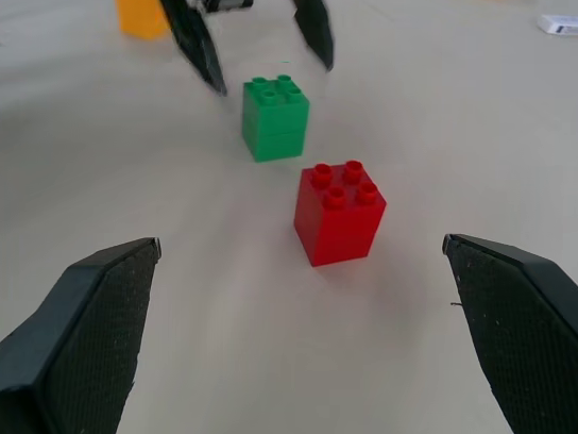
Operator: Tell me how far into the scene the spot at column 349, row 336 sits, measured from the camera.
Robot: Around 18.3 centimeters.
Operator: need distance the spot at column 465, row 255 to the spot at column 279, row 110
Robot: Around 17.0 centimeters, point to point.
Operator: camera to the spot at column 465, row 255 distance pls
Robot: I'd say 9.6 centimeters.
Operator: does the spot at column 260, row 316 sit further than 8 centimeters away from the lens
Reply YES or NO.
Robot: YES
